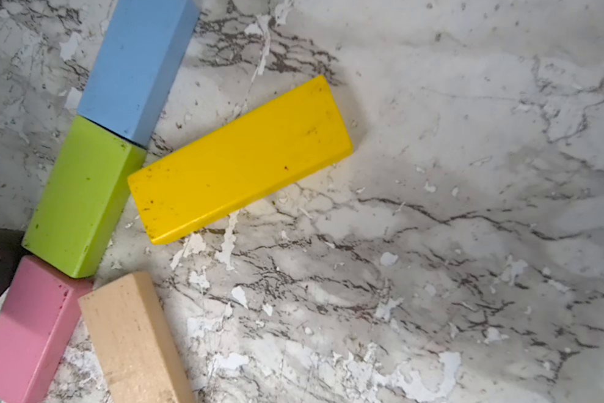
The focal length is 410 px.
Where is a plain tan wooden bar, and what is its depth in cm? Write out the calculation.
Position in the image: (125, 321)
Edge pixels: (113, 400), (185, 373)
Apparent size = √((185 - 113)² + (400 - 373)²) = 77 px
Actual size ≈ 3.3 cm
Depth = focal length · actual size / apparent size = 410 · 3.3 / 77 = 17.6 cm
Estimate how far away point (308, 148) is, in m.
0.161
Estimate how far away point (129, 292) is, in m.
0.177
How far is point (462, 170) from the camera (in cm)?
16.6
